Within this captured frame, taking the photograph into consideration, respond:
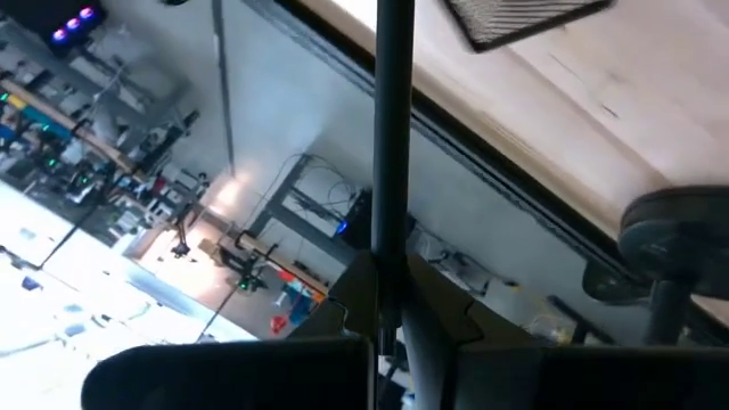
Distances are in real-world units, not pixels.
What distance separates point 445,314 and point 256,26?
7.242 feet

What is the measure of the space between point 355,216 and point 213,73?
150.0cm

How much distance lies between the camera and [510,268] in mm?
2855

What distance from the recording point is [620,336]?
2.845m

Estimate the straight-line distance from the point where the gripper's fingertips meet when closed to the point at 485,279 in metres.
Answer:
3.126

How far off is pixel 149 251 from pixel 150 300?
566mm

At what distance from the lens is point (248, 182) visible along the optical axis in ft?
13.831

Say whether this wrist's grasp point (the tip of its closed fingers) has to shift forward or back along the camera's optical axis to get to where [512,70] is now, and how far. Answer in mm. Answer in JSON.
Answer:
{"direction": "forward", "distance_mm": 158}

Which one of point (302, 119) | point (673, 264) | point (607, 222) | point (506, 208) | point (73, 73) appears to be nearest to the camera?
point (673, 264)

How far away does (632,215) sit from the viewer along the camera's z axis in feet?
0.998

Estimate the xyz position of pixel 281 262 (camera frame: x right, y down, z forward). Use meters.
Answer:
(-0.732, 0.464, 3.170)

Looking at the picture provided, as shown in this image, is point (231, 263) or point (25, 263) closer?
point (231, 263)

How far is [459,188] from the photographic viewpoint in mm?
2258

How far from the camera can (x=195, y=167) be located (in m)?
4.088

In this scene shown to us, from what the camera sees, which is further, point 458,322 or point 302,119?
point 302,119

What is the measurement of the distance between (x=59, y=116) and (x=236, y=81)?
1419mm

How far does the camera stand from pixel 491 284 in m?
3.032

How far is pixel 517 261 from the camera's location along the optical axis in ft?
8.835

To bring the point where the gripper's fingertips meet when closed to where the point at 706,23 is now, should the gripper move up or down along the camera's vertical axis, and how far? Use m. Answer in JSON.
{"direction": "up", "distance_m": 0.113}

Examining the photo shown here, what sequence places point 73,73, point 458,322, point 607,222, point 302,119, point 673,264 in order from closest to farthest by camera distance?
1. point 458,322
2. point 673,264
3. point 607,222
4. point 302,119
5. point 73,73

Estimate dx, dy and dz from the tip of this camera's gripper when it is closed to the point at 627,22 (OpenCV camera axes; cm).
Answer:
(13.4, -12.2, 9.3)

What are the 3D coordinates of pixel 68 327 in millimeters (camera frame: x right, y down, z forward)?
(-2995, 1195, 3663)

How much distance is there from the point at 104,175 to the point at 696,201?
403.1 cm

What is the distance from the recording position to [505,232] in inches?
95.82

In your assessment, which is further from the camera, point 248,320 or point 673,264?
point 248,320

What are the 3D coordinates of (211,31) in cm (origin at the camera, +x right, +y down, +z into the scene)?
(-95.6, -108.7, 224.5)

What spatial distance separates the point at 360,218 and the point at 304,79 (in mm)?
1065
